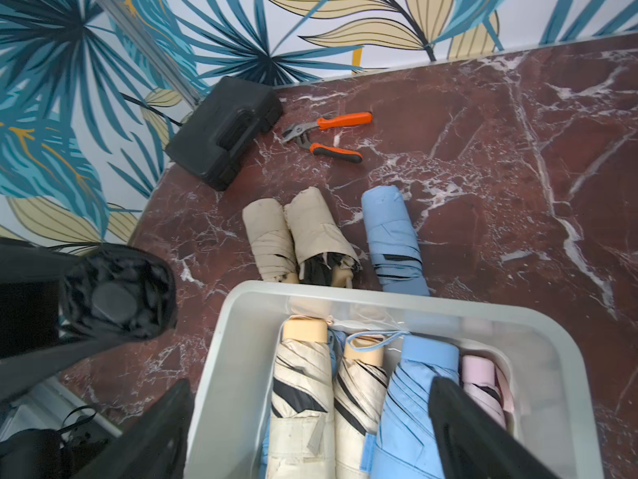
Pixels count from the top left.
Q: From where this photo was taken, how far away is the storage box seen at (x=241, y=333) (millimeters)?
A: about 298 millimeters
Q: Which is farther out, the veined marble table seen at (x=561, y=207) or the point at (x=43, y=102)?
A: the point at (x=43, y=102)
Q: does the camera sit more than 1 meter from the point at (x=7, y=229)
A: no
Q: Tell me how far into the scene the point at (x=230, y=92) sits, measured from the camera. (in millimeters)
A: about 607 millimeters
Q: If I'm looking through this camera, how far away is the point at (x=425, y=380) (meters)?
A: about 0.262 meters
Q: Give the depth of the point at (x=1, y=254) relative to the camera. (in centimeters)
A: about 15.5 centimeters
